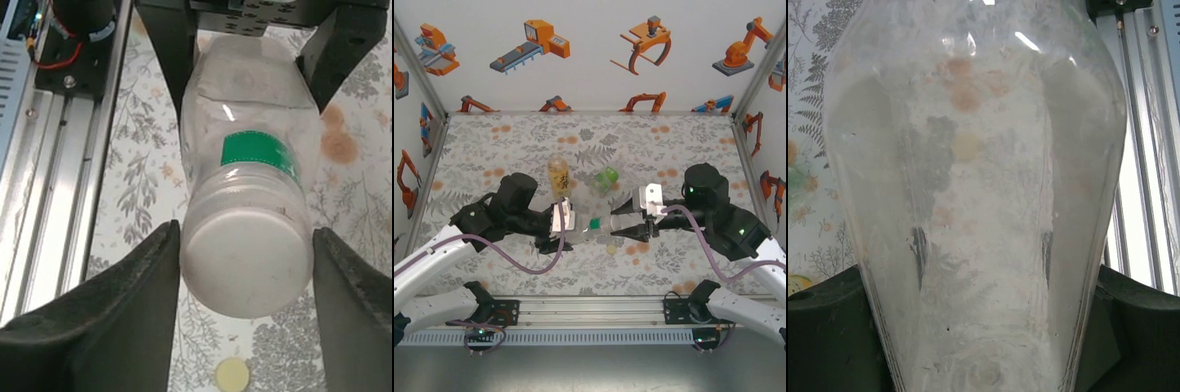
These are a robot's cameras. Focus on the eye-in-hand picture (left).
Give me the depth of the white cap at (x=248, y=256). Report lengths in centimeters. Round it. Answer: 14
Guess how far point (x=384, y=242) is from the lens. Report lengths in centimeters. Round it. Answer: 51
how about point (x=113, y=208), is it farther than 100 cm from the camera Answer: no
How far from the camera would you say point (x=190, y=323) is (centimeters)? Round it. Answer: 45
